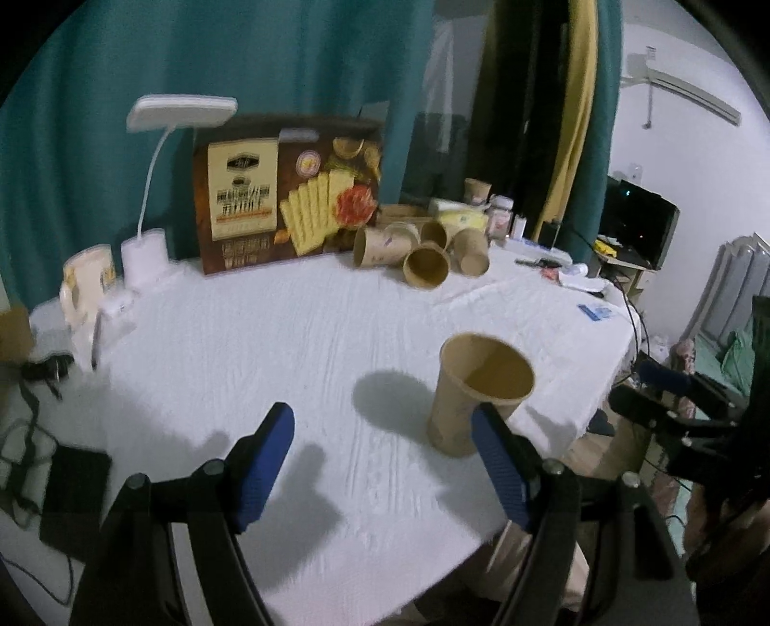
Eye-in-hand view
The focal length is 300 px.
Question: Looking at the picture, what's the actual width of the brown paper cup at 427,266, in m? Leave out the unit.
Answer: 0.069

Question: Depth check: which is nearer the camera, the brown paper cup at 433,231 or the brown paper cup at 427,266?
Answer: brown paper cup at 427,266

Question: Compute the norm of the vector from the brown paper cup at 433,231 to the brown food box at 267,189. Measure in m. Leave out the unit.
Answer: 0.327

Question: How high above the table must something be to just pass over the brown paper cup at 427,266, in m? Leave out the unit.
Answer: 0.059

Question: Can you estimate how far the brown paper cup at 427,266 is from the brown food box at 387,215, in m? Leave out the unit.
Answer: 0.244

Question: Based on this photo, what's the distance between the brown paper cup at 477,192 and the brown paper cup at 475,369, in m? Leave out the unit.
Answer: 0.627

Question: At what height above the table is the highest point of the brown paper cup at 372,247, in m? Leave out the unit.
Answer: 0.062

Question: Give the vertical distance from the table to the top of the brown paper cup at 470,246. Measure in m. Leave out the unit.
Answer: 0.068

